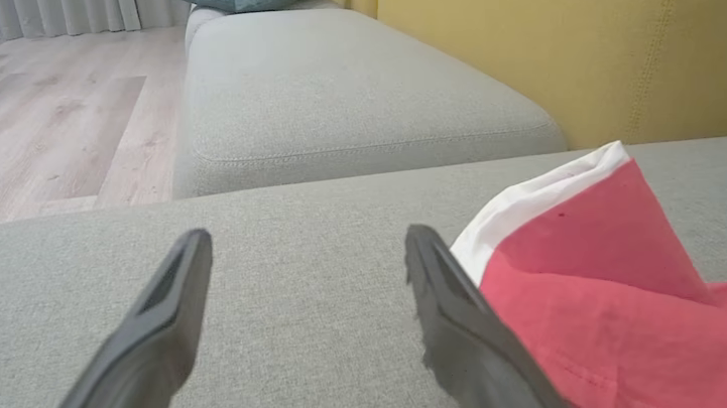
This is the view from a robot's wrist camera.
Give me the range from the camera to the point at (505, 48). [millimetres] 925 millimetres
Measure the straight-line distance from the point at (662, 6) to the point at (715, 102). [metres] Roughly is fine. 0.15 metres
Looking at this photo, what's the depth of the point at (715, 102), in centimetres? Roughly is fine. 69 centimetres
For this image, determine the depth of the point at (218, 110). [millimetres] 722 millimetres
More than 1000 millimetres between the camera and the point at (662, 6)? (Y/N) N
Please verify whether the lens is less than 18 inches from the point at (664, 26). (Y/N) N
